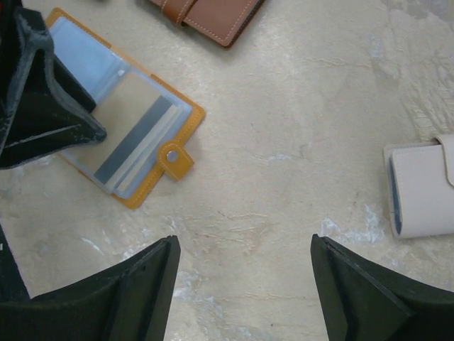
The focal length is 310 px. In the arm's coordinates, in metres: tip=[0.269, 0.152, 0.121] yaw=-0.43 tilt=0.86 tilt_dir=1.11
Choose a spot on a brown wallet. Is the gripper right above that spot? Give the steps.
Brown wallet: at (220, 18)
Going straight down, the gripper lands at: (239, 234)
Offset right in the image ≈ -0.017 m
Offset up in the image ≈ 0.177 m
Image right, in the arm's axes = (cos(yaw), sin(yaw)) = (cos(-0.43), sin(-0.43)) = (0.909, -0.417)
Image up, in the arm's axes = (-sin(yaw), cos(yaw)) = (0.417, 0.909)
Move = offset right · image right + offset up · image up = -0.017 · (0.909, -0.417) + 0.177 · (0.417, 0.909) = (0.058, 0.168) m
Goal = tip + move = (0.269, 0.152) + (0.058, 0.168) = (0.327, 0.320) m
Length of the move = √(0.058² + 0.168²) = 0.178 m
Lined up (within 0.02 m)? 0.178 ≥ 0.02, so no
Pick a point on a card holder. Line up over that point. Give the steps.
Card holder: at (451, 175)
Going straight down, the gripper lands at: (239, 234)
Offset right in the image ≈ 0.169 m
Offset up in the image ≈ 0.047 m
Image right, in the arm's axes = (cos(yaw), sin(yaw)) = (cos(-0.43), sin(-0.43)) = (0.909, -0.417)
Image up, in the arm's axes = (-sin(yaw), cos(yaw)) = (0.417, 0.909)
Move = offset right · image right + offset up · image up = 0.169 · (0.909, -0.417) + 0.047 · (0.417, 0.909) = (0.173, -0.028) m
Goal = tip + move = (0.269, 0.152) + (0.173, -0.028) = (0.442, 0.124) m
Length of the move = √(0.173² + (-0.028)²) = 0.175 m
Lined up before moving (within 0.02 m)? 0.175 ≥ 0.02, so no
